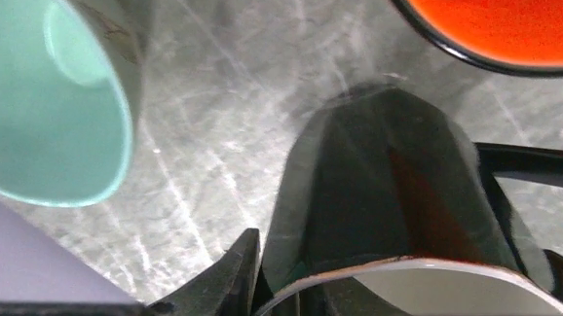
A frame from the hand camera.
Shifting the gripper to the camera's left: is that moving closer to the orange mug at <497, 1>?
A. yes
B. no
B
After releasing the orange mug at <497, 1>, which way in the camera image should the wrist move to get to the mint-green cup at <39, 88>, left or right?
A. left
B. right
A
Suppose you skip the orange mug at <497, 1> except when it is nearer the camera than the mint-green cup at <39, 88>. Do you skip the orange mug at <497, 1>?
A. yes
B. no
B
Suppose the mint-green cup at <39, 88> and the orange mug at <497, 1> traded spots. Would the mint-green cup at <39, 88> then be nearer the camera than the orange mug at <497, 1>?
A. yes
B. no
A
